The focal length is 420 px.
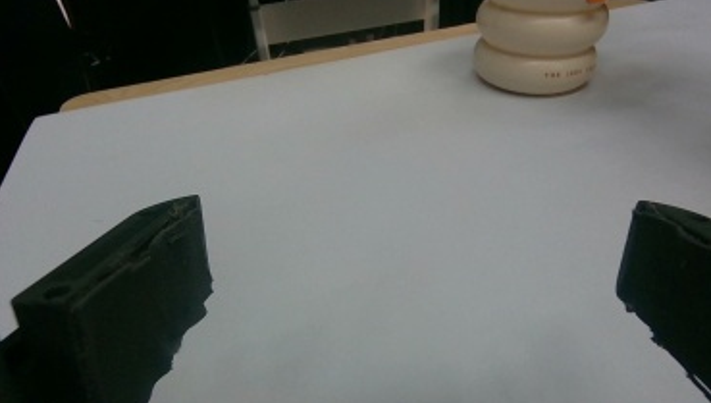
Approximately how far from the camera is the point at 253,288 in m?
0.200

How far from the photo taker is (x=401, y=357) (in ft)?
0.543

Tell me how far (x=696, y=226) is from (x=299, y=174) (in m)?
0.223

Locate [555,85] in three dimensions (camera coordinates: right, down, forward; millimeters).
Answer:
(160, -92, 325)

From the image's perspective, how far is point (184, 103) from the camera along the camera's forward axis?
37.3cm

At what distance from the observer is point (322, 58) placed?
0.496 metres

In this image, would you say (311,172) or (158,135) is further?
(158,135)

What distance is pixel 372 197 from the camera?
9.72 inches

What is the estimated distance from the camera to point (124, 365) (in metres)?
0.064

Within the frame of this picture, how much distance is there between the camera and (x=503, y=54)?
0.330 meters

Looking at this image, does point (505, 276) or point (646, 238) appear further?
point (505, 276)

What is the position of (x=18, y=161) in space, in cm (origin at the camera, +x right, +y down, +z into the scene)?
(-24.4, -2.9, 31.2)

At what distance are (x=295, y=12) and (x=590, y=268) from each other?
1702 mm

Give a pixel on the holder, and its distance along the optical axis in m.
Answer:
[542,33], 0.303 m

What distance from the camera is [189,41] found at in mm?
1608

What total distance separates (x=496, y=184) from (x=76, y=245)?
240 millimetres

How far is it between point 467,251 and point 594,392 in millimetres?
81

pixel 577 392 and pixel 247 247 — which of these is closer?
pixel 577 392
